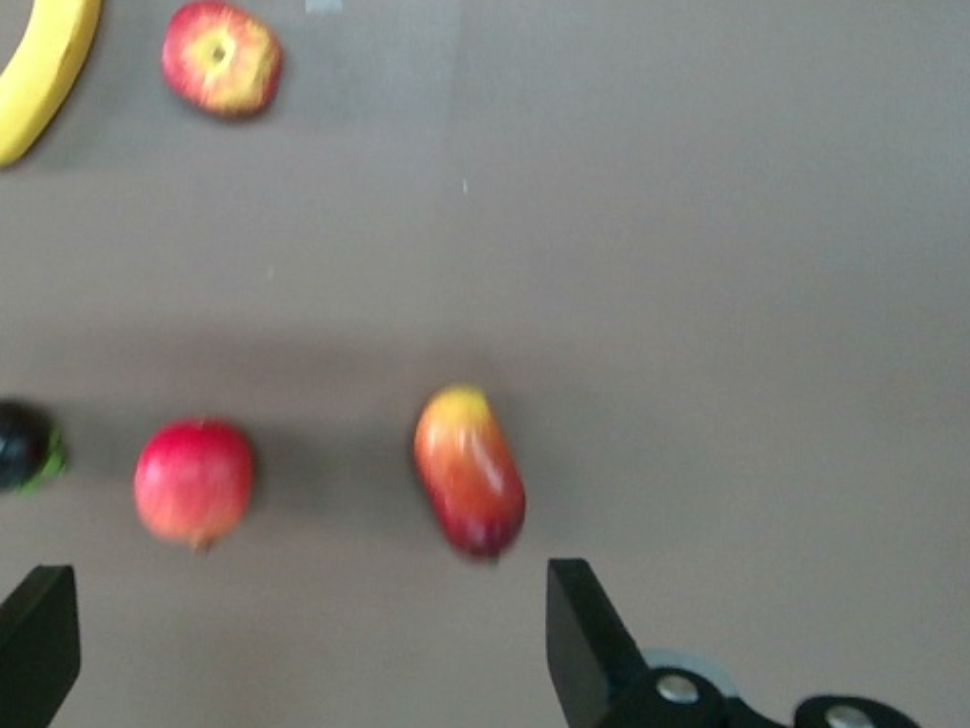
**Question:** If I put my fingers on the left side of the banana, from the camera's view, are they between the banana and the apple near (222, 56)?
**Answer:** No.

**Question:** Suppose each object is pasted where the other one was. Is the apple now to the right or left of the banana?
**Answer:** Left.

